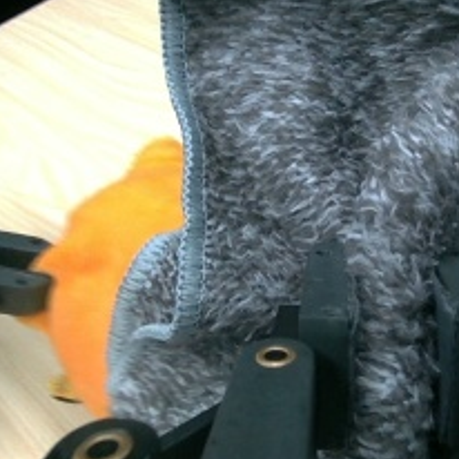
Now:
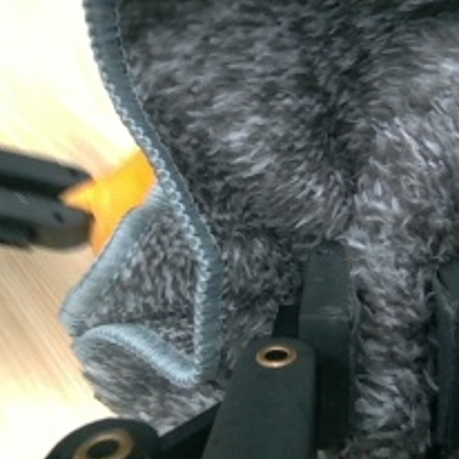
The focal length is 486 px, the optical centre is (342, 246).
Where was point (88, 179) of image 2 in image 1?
[48, 246]
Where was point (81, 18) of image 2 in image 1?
[44, 138]
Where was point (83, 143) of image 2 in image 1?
[48, 237]
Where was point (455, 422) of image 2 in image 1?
on the gripper
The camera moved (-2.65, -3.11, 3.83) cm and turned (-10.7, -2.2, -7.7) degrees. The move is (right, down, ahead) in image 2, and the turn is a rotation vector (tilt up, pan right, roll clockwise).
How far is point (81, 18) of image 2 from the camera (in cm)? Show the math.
Match in image 1: (44, 138)
Lens distortion: small
With the camera's turn undone = (44, 138) rotated by (10.7, 2.2, 7.7) degrees = (74, 1)
Shift in y = 1 - 18 = -17 px
Pixels from centre = 1 - 246 = -245 px
Depth = (focal length * move down - pixels from centre * move ahead) / shift = (486 * (-3.11) - (-245) * 3.83) / (-17) = (-1511.46 - (-938.35)) / (-17) = -573.11 / (-17) = 33.7 cm
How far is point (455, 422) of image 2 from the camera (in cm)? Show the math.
Match in image 1: it moves with the camera, so can't triangulate
Depth: about 7.7 cm
